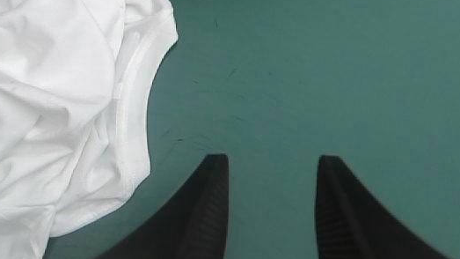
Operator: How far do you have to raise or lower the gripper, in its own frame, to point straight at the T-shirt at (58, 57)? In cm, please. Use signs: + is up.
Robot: -3.8
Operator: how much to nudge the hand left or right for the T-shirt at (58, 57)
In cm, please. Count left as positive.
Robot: 16.7
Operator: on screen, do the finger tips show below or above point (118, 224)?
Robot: above
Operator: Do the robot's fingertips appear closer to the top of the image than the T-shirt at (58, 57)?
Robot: no
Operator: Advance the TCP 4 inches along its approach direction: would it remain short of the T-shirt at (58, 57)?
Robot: yes
